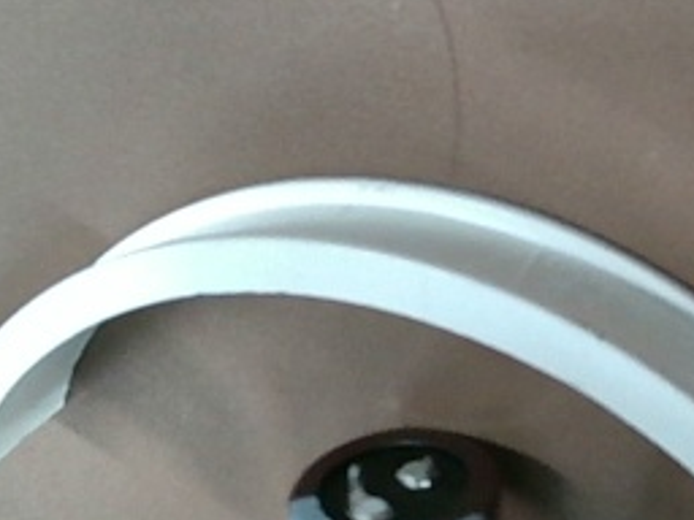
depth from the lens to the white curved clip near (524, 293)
~117 mm
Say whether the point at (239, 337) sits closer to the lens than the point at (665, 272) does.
Nope
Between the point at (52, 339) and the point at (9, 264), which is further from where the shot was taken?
The point at (9, 264)
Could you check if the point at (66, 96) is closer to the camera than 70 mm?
Nope
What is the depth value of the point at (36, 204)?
~176 mm
